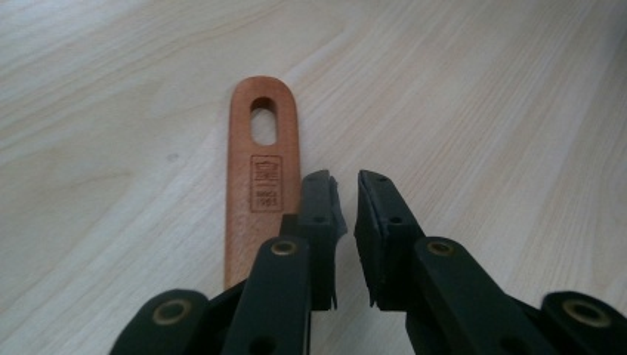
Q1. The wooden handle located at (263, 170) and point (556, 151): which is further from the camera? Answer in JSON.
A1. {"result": "point (556, 151)"}

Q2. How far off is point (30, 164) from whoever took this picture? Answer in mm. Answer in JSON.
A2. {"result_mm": 102}

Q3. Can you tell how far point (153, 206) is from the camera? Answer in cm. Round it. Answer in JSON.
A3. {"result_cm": 11}

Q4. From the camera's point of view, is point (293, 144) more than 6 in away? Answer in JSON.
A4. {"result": false}

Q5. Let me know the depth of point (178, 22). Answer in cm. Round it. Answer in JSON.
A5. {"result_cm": 13}

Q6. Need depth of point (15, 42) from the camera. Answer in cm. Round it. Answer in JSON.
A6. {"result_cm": 11}

